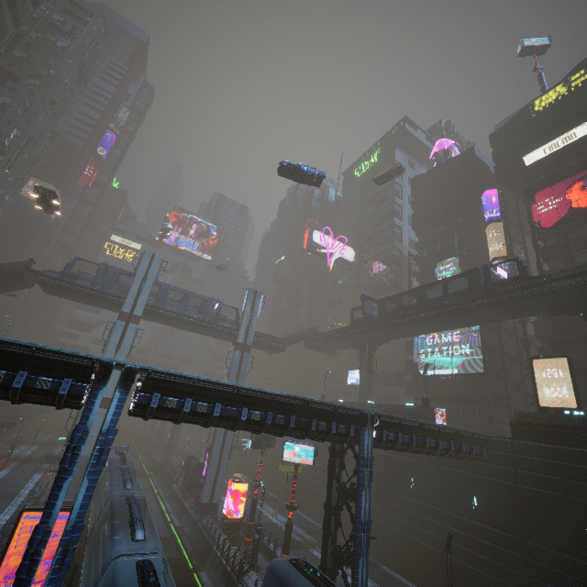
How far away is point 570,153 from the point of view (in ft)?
116

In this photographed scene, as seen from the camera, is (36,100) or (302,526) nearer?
(302,526)

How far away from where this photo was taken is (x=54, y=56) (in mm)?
58625

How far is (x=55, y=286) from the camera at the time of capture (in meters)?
31.7

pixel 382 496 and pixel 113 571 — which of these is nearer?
pixel 113 571

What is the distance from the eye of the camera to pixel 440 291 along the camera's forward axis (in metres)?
35.8

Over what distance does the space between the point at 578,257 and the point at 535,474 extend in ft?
81.2

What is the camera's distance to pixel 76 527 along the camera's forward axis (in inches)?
392

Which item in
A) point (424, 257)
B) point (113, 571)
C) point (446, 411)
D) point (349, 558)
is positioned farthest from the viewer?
point (424, 257)

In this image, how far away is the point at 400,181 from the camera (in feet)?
231

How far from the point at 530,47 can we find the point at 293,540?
72.6 meters

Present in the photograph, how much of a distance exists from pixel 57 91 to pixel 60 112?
5531 millimetres

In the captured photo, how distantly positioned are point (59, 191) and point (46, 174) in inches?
176

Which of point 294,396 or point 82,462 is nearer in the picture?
point 294,396

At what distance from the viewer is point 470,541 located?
21922 millimetres

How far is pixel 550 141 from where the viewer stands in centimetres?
3634

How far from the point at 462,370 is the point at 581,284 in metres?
18.1

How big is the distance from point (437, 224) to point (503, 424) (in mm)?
31085

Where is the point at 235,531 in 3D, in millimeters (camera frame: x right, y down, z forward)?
(-5497, 22466, 27703)

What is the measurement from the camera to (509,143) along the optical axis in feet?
137

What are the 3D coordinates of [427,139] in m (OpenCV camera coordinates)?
(35.37, -40.44, 77.25)

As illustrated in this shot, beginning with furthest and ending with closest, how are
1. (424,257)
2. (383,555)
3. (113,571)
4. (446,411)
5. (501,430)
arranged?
(424,257), (446,411), (501,430), (383,555), (113,571)

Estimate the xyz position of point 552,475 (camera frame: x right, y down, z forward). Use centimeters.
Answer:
(1715, 1205, 1942)
